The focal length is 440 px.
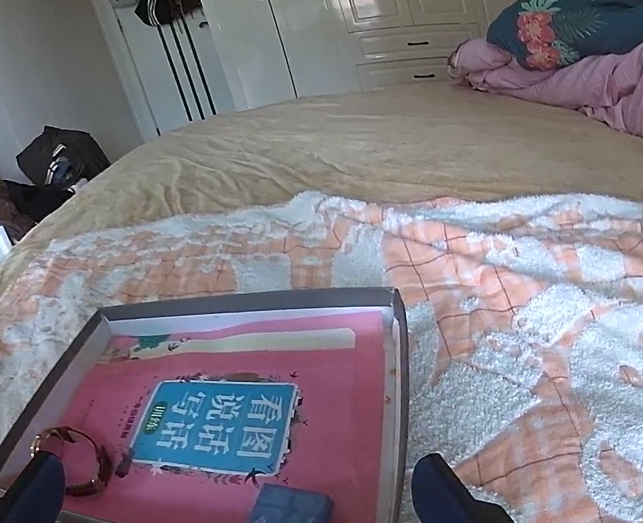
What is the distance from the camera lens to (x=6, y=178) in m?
1.832

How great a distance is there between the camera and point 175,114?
3280mm

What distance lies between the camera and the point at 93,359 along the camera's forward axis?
15.16 inches

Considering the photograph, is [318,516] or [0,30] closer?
[318,516]

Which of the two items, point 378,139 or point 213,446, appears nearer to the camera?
point 213,446

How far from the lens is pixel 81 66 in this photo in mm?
2537

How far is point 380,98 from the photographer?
1429mm

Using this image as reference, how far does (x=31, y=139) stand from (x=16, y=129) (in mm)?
129

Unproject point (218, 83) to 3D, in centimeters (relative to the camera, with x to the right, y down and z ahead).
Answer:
(-72.9, -140.0, 311.9)

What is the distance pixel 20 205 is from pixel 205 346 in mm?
1615

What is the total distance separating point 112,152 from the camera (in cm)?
289.8

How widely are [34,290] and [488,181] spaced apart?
2.384 feet

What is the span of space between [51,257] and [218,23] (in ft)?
7.344

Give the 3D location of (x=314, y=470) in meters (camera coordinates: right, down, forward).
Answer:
(-0.001, 0.133, 0.258)

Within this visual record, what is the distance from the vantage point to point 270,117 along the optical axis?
4.647ft

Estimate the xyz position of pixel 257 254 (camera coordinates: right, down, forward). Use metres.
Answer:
(-0.079, -0.009, 0.536)

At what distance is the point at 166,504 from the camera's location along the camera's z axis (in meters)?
0.242

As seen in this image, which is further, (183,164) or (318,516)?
(183,164)

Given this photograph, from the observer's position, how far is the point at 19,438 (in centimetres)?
27.3

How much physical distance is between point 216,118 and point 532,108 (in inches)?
45.68

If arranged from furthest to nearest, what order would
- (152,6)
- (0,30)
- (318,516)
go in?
1. (152,6)
2. (0,30)
3. (318,516)

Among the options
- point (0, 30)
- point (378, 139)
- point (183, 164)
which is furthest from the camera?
point (0, 30)

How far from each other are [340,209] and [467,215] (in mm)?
160
